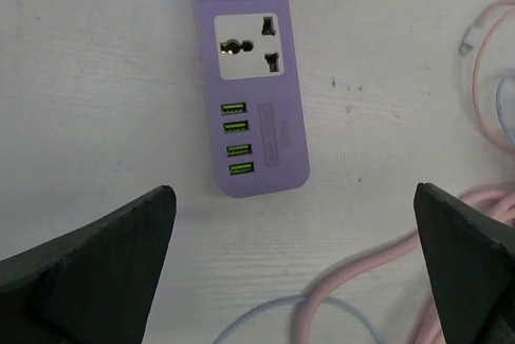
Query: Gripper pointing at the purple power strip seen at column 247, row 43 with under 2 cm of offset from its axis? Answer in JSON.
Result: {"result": false}
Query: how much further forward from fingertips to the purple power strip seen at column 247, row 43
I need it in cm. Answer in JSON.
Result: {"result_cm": 9.6}
